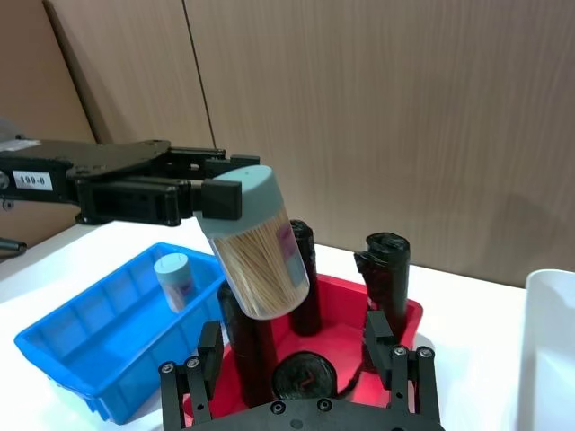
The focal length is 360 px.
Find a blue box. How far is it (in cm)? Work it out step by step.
Location: (102, 346)
Opposite edges: (64, 386), (194, 251)
Size in the image = √((194 - 64)² + (386 - 251)²) = 187 px
Actual size ≈ 24.6 cm
Distance = focal length · actual size / size in the image = 360 · 24.6 / 187 = 47.4 cm
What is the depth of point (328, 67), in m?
0.509
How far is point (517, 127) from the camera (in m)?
0.425
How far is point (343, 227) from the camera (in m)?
0.632
